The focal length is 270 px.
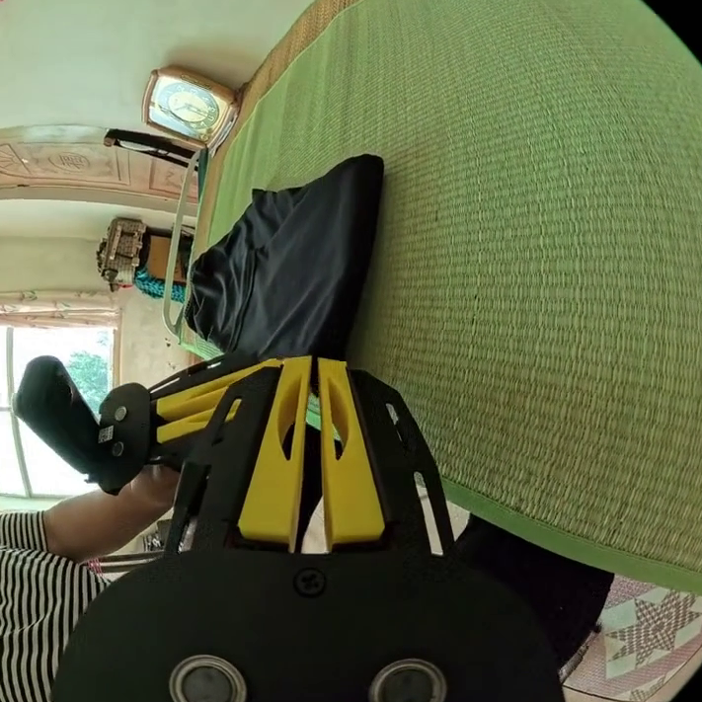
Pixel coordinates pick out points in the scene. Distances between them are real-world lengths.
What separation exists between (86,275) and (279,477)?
9.208 feet

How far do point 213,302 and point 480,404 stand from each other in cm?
49.9

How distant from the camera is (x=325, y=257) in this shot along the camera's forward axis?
21.3cm

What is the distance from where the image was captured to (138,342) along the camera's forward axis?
2056mm

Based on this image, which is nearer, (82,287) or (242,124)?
(242,124)

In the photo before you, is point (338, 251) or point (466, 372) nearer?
point (466, 372)

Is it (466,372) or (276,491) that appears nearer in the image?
(276,491)

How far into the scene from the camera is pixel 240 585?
0.04 m

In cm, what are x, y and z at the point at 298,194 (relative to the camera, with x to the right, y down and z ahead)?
(-4.9, -16.3, 25.8)

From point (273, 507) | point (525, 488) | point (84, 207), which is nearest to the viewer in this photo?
point (273, 507)

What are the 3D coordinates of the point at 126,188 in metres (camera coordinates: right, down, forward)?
(-1.298, -1.027, 1.143)

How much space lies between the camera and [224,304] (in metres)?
0.44

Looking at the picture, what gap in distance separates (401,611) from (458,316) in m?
0.14

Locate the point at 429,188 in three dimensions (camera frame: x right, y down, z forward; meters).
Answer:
(0.054, -0.107, 0.165)

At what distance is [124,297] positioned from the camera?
6.229 ft

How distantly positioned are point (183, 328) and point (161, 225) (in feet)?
4.62

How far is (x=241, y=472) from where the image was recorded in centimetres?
6.5

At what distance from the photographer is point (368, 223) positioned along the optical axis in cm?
18.8

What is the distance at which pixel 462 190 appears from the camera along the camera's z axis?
147 mm

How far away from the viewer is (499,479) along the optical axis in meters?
0.12

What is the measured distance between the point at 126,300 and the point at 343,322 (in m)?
2.65

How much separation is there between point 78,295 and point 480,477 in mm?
2782

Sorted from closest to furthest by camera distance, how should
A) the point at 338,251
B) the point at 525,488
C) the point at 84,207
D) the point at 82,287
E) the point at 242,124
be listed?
the point at 525,488
the point at 338,251
the point at 242,124
the point at 84,207
the point at 82,287
